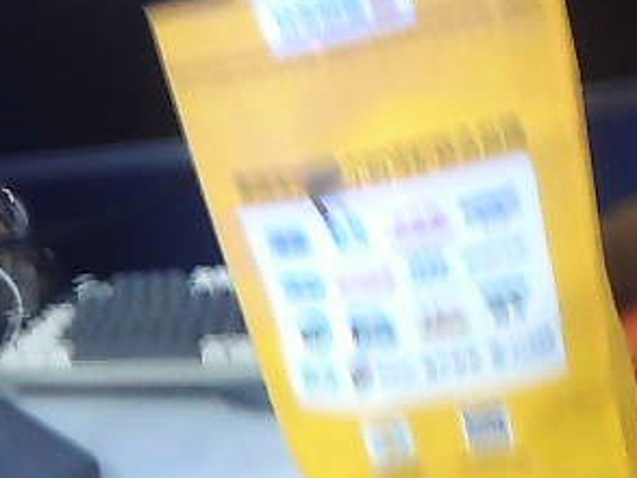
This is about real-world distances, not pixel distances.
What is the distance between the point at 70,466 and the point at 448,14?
0.396 m

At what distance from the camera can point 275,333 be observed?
1.328 ft

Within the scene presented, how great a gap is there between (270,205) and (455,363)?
95 mm

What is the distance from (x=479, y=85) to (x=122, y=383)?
0.469 metres

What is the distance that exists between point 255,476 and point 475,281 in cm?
27.4

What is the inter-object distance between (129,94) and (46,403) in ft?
0.833

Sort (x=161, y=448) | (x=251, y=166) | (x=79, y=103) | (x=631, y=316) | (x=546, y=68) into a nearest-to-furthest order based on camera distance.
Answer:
(x=546, y=68)
(x=251, y=166)
(x=631, y=316)
(x=161, y=448)
(x=79, y=103)

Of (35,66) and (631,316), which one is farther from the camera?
(35,66)

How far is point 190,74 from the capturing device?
373 millimetres

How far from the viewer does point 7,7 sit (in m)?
0.716

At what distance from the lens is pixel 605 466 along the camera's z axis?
40.4 cm

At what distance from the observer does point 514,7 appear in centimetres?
34.6

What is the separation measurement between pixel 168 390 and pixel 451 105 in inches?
18.03

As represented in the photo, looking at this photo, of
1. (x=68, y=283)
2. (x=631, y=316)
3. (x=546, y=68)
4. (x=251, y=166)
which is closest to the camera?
(x=546, y=68)

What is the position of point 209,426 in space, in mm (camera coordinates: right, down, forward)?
(-75, 129, 677)

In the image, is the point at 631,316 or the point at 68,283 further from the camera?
the point at 68,283

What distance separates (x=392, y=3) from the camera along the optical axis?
0.347 meters

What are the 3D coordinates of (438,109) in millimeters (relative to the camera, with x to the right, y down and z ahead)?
(43, -46, 357)

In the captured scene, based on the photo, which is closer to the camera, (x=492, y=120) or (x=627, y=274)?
(x=492, y=120)

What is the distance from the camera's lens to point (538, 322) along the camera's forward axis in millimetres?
380

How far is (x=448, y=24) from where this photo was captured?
0.349 meters

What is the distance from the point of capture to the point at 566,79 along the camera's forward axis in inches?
13.96

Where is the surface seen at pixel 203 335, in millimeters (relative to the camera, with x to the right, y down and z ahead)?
(-85, 72, 732)
